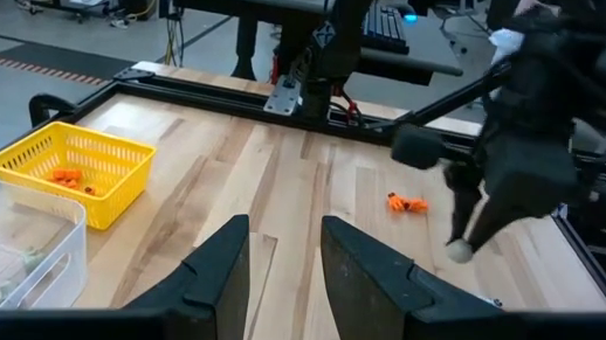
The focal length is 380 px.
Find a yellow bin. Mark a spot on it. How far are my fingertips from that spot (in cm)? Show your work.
Where the fingertips would meet: pixel (287, 232), depth: about 11.0 cm
Yellow bin: pixel (112, 160), depth: about 48.2 cm
Forward = object depth - fingertip depth = 48.2 - 11.0 = 37.2 cm
Right of the fingertips: about -18.8 cm
Down from the fingertips: about -2.6 cm
Straight-line distance = sqrt(forward^2 + right^2 + down^2) = sqrt(37.2^2 + (-18.8)^2 + (-2.6)^2) = 41.8 cm
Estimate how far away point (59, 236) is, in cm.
39.8
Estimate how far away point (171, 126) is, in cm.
62.5
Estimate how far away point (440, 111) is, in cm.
59.8
